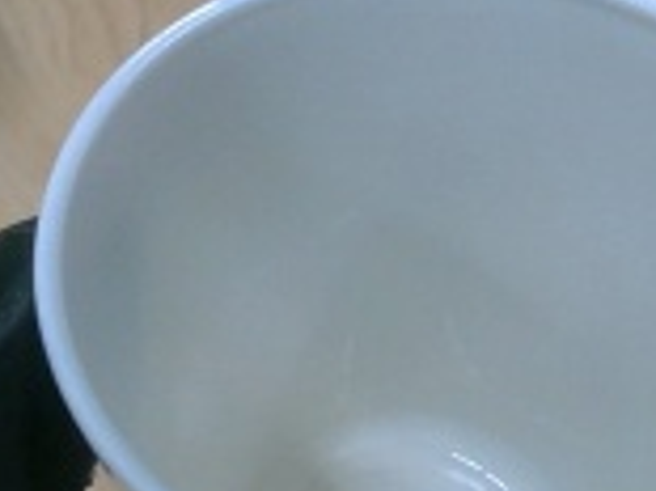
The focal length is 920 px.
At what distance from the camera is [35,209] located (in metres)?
0.27

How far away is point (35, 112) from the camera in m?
0.30

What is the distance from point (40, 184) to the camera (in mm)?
277

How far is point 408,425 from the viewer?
0.14 meters

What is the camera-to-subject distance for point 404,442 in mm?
142
